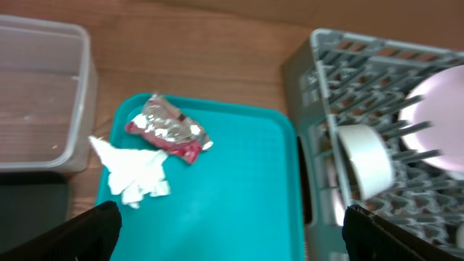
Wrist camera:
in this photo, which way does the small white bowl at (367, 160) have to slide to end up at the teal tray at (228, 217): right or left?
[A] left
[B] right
A

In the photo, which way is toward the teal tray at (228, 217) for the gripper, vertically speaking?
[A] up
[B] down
B

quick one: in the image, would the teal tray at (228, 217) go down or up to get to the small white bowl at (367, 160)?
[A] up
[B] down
A

